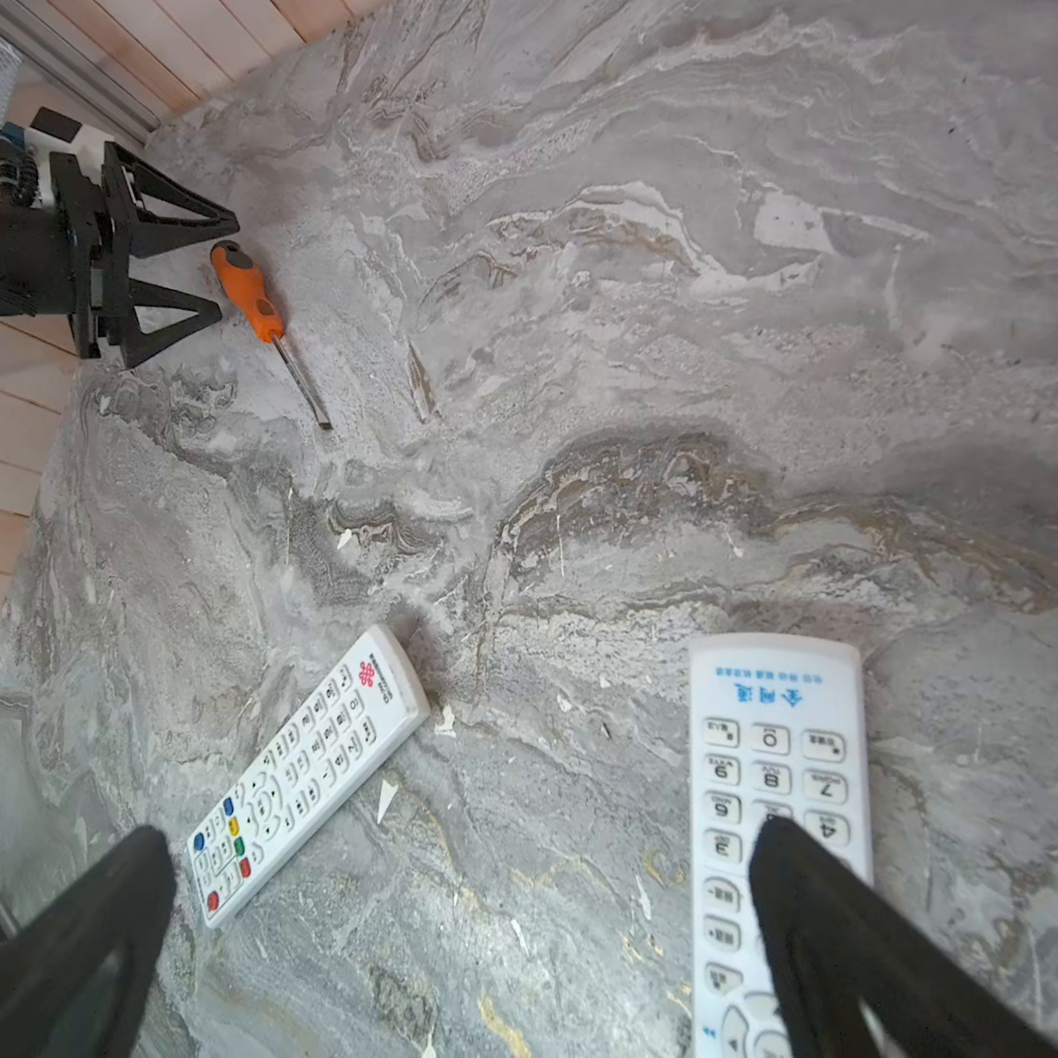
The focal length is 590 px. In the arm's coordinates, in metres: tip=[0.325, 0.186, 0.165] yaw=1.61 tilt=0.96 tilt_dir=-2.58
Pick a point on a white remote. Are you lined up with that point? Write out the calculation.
White remote: at (356, 718)
Where the gripper would land, going straight down: (695, 785)
Error right in the picture ~ -0.143 m
Error up in the picture ~ 0.025 m
Picture right, in the arm's axes = (cos(yaw), sin(yaw)) = (cos(1.61), sin(1.61)) = (-0.039, 0.999)
Picture up, in the arm's axes = (-sin(yaw), cos(yaw)) = (-0.999, -0.039)
Move = error right * picture right + error up * picture up = -0.143 * (-0.039, 0.999) + 0.025 * (-0.999, -0.039) = (-0.019, -0.144) m
Goal = tip + move = (0.325, 0.186) + (-0.019, -0.144) = (0.306, 0.042) m
Distance to move = sqrt((-0.019)**2 + (-0.144)**2) = 0.145 m
Lined up (within 0.02 m)? 0.145 >= 0.02, so no
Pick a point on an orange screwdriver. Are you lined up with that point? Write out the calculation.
Orange screwdriver: at (244, 284)
Where the gripper would land, going straight down: (695, 785)
Error right in the picture ~ -0.263 m
Error up in the picture ~ 0.305 m
Picture right, in the arm's axes = (cos(yaw), sin(yaw)) = (cos(1.61), sin(1.61)) = (-0.039, 0.999)
Picture up, in the arm's axes = (-sin(yaw), cos(yaw)) = (-0.999, -0.039)
Move = error right * picture right + error up * picture up = -0.263 * (-0.039, 0.999) + 0.305 * (-0.999, -0.039) = (-0.294, -0.275) m
Goal = tip + move = (0.325, 0.186) + (-0.294, -0.275) = (0.031, -0.089) m
Distance to move = sqrt((-0.294)**2 + (-0.275)**2) = 0.403 m
Lined up (within 0.02 m)? 0.403 >= 0.02, so no
